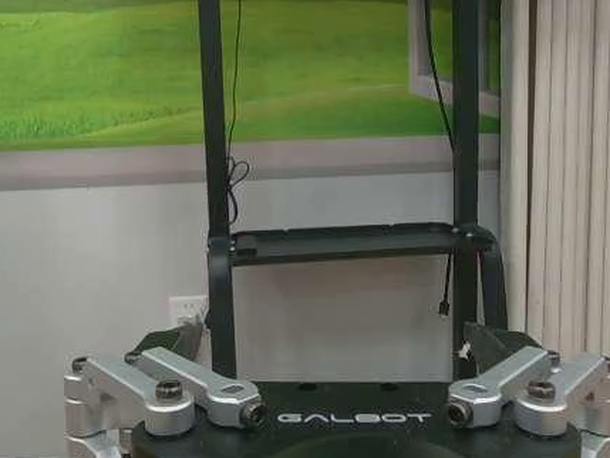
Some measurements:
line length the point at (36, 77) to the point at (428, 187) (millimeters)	868
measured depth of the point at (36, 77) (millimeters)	1137
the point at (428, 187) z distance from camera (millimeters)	1255
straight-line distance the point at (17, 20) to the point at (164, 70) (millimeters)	306
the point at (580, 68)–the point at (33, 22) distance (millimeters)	1103
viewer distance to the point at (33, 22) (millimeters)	1116
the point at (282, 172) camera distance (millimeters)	1219
